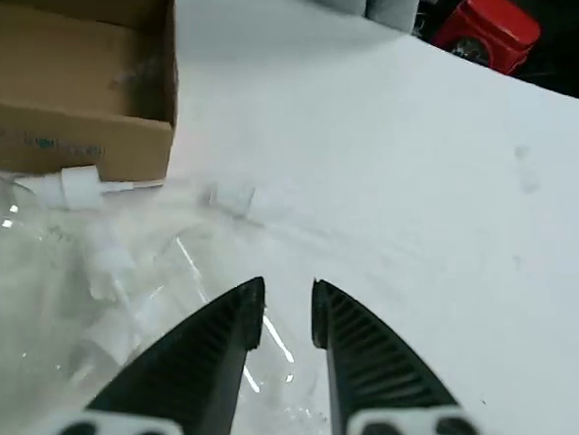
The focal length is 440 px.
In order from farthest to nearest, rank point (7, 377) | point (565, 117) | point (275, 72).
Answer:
1. point (565, 117)
2. point (275, 72)
3. point (7, 377)

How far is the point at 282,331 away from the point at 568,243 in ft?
0.813

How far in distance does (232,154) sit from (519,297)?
0.213 metres

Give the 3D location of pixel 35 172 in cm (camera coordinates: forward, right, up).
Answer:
(23.6, -13.4, 2.3)

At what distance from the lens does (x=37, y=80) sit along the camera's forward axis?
0.859ft

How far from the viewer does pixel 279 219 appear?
0.264 metres

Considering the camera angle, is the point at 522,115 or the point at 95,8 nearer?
the point at 95,8

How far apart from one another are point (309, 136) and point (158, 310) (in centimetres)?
15.6

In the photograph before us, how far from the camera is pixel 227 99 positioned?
0.985ft

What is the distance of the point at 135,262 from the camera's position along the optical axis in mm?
225

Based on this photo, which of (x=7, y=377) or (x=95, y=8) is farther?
(x=95, y=8)

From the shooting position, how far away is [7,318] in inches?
7.65

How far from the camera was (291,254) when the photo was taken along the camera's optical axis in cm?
25.4

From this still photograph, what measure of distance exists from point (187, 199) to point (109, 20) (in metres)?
0.150

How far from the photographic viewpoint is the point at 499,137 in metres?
0.379

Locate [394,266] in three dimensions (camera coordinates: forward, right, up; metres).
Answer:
(0.274, 0.065, -0.031)

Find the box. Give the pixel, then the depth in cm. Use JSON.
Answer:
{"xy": [69, 77], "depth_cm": 27.1}

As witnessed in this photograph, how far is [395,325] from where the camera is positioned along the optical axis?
9.99 inches
